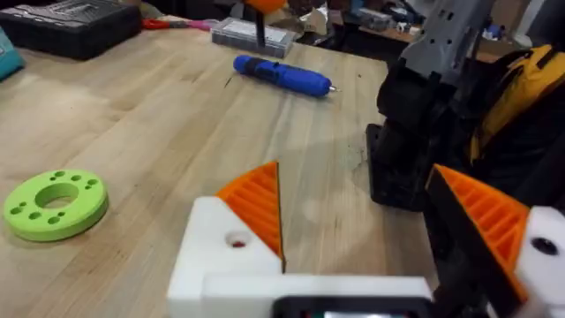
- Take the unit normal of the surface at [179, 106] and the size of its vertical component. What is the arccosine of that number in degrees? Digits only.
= 0
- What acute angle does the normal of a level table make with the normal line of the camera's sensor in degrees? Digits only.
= 53
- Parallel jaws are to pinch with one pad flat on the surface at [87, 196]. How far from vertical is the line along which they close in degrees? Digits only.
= 2
